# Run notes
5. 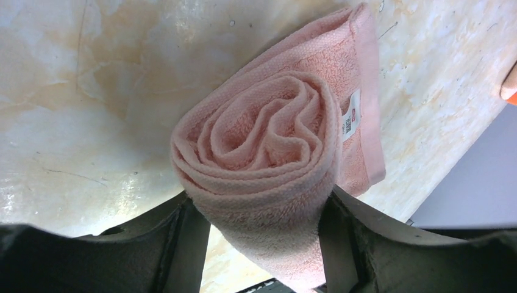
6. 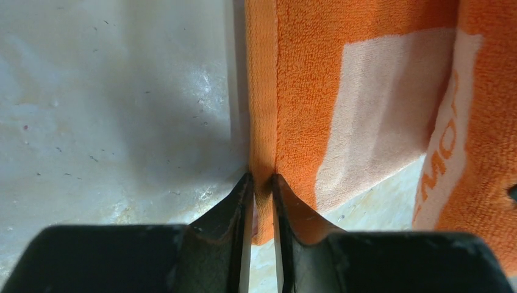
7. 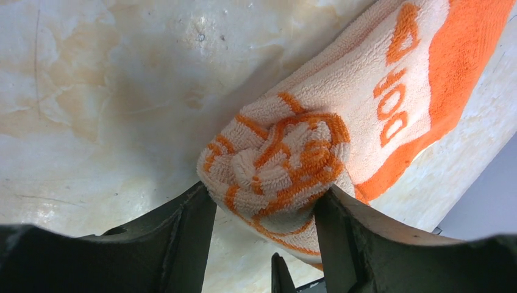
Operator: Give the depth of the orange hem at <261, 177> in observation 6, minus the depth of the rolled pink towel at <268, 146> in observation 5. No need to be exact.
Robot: 4 cm
